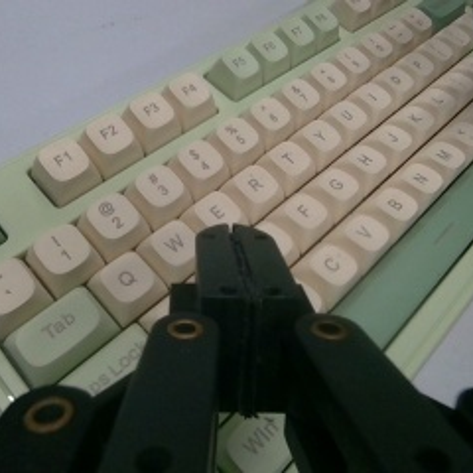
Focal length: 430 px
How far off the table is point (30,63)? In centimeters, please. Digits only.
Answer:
0.0
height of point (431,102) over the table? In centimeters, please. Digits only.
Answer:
2.9
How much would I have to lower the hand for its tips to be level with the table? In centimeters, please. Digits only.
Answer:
4.6
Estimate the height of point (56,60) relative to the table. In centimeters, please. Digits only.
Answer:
0.0
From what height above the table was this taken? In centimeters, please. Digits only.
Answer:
14.4
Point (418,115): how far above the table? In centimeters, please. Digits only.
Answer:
2.9
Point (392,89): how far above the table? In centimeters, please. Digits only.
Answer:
3.0
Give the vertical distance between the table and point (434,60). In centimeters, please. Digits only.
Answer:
2.9
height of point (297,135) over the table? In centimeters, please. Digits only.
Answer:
3.0
